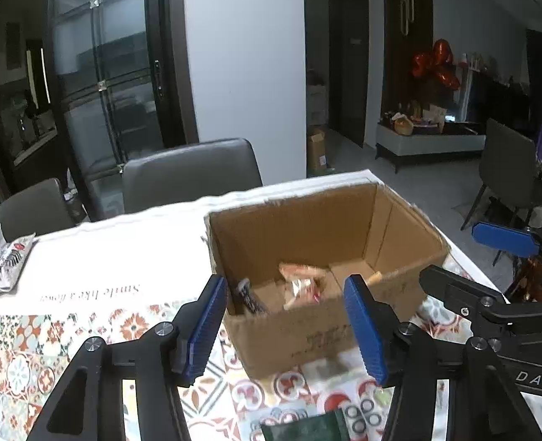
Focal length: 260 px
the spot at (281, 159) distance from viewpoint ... 1.5 m.
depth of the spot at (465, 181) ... 2.0 m.
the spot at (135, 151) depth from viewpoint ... 1.3 m.
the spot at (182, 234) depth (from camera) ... 0.5 m.
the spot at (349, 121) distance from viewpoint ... 2.9 m.
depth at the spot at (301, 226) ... 0.3 m.
